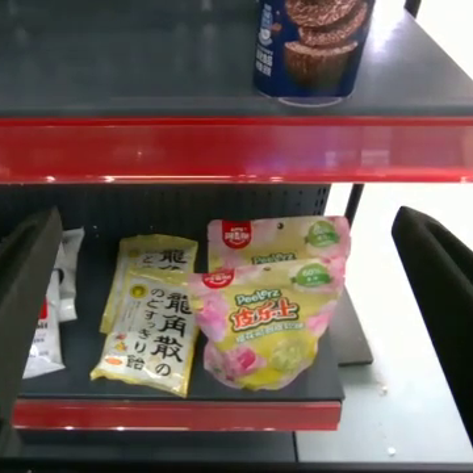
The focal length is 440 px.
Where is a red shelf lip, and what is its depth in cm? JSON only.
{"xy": [322, 150], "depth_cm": 26.4}
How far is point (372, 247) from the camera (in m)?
1.473
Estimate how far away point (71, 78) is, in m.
0.298
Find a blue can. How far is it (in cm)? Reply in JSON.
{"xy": [314, 30], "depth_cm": 23.3}
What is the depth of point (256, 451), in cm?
95.1
